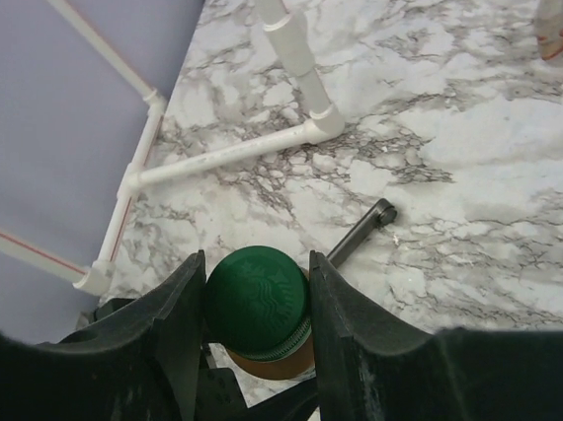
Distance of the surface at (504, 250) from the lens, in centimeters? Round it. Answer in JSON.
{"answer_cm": 38}

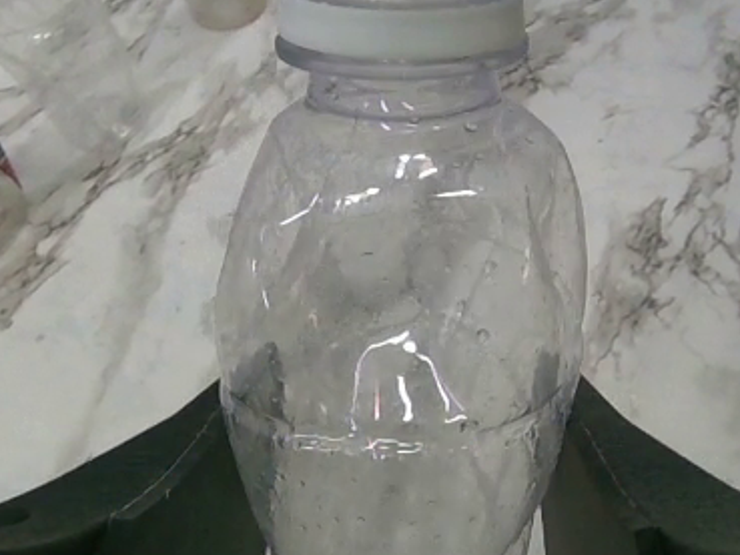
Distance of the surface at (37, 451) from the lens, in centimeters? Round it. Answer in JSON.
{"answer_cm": 39}

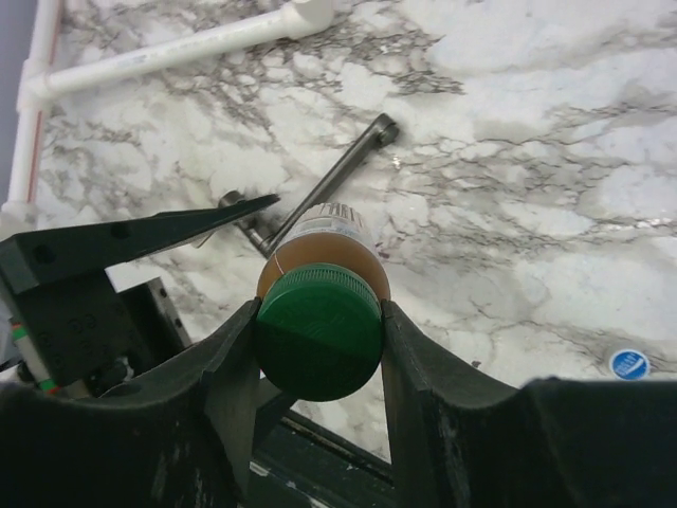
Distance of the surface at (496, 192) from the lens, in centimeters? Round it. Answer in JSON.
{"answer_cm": 38}

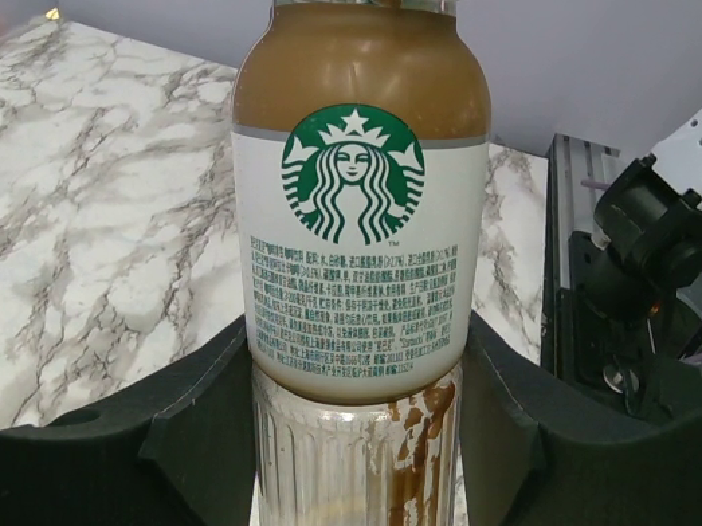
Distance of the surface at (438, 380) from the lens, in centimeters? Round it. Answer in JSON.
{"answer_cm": 11}

